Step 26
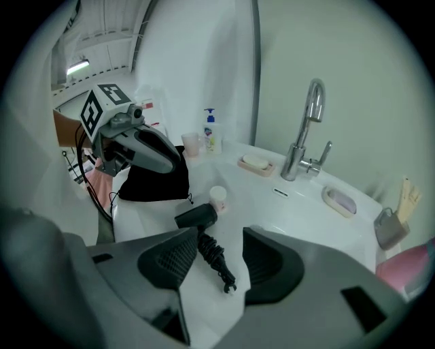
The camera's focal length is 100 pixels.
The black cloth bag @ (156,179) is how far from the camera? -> 33.3 cm
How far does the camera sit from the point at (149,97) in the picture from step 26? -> 84.8 cm
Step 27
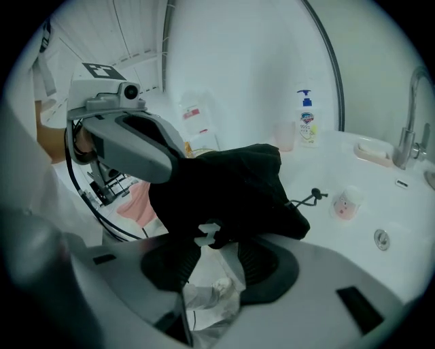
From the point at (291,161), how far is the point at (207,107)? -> 107.5 cm
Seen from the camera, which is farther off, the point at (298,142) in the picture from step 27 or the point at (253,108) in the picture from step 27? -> The point at (253,108) in the picture from step 27
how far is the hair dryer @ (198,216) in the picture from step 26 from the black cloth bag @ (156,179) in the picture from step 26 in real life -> 20.1 cm
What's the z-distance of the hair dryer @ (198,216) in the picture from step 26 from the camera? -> 27.8 cm
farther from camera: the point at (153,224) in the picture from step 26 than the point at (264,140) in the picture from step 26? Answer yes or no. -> No
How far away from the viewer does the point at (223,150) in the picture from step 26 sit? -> 47.7 cm
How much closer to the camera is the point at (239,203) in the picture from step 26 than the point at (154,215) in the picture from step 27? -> 59.1 cm
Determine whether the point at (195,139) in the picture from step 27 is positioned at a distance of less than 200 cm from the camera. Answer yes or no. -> Yes
